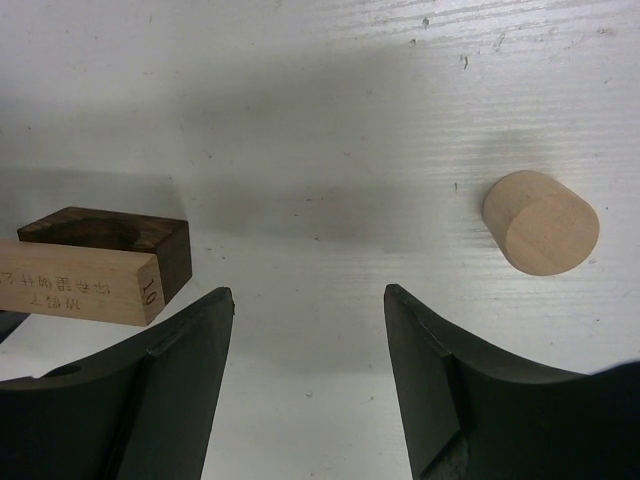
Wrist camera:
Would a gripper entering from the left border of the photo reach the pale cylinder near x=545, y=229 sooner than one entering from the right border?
No.
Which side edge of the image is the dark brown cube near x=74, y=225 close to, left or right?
Left.
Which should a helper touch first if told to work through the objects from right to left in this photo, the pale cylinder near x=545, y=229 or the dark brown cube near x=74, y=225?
The pale cylinder.
